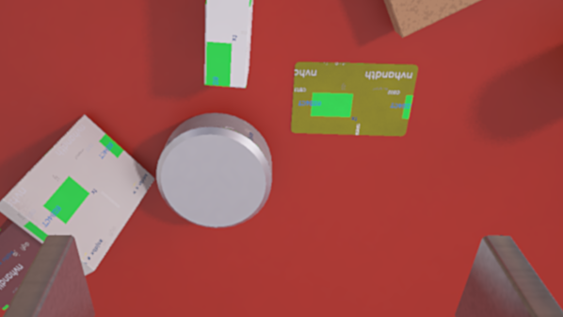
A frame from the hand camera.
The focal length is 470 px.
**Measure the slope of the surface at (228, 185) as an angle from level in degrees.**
0°

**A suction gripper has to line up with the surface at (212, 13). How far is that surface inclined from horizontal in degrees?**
1°

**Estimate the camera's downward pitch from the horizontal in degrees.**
64°

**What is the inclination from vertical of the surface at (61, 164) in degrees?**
19°

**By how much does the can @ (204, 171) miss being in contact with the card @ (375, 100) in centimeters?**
2.1 centimetres

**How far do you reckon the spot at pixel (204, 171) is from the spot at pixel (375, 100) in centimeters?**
13.4 centimetres

